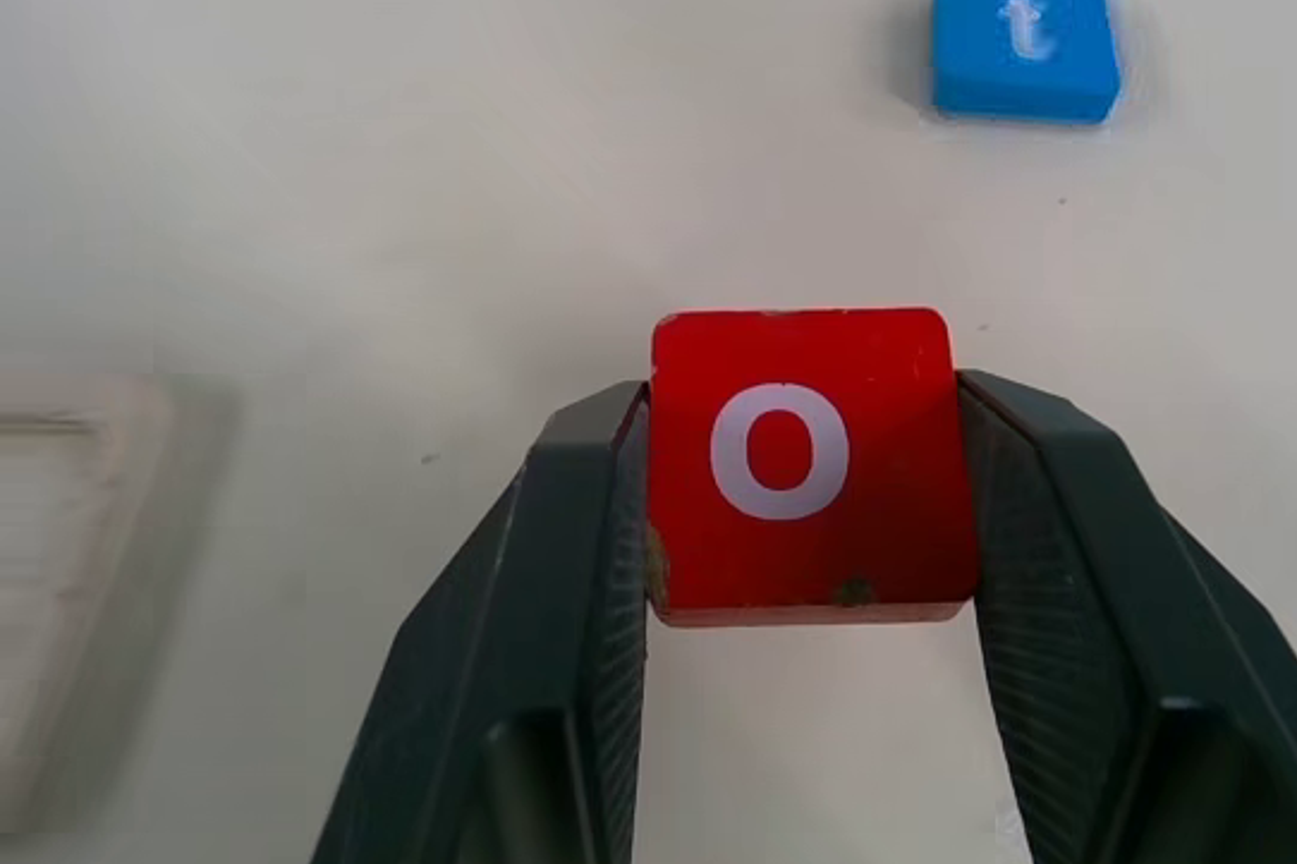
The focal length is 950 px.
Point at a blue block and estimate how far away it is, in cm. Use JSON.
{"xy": [1023, 49], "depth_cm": 16.3}
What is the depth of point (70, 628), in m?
0.127
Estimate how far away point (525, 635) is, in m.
0.061
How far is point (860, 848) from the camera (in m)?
0.099
